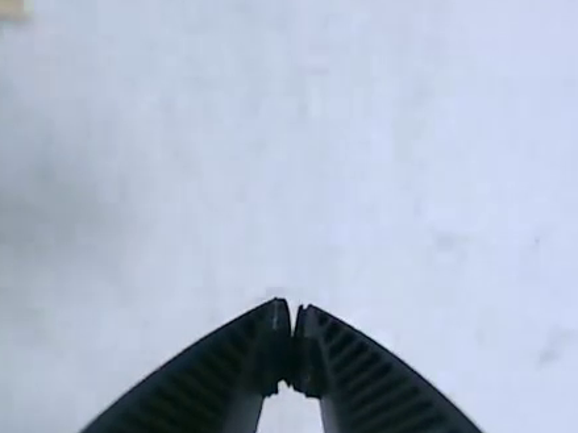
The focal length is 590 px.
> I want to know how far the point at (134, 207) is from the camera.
~212 mm
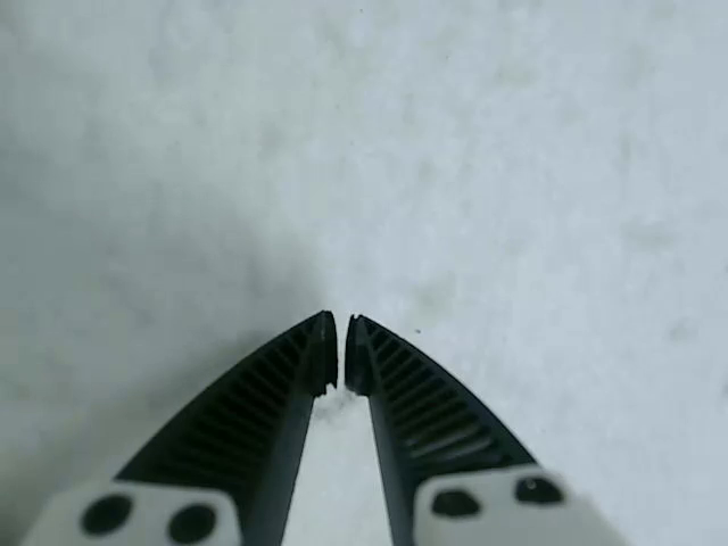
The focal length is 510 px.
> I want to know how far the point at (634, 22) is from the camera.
~164 mm
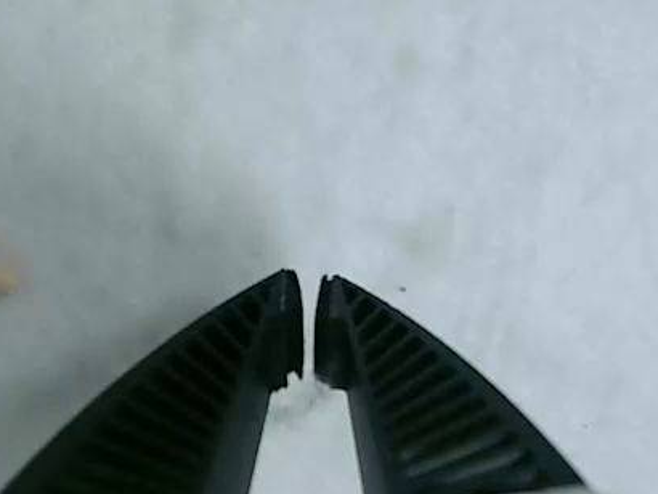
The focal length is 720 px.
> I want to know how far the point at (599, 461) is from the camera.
~159 mm
